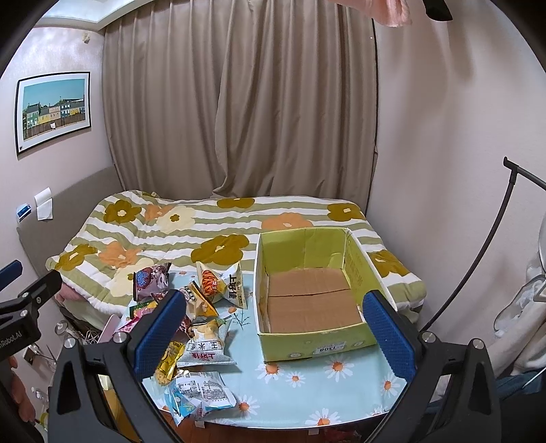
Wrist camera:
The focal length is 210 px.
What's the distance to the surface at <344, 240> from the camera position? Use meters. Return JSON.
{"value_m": 0.574}
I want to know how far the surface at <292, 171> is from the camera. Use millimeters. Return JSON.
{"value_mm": 1564}
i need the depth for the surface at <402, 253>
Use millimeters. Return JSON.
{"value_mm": 1059}
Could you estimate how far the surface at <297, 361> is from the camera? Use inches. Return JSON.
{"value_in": 14.4}
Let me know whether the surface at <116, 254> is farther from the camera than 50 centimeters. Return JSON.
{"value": true}
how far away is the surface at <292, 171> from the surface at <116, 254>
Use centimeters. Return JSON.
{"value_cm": 134.0}
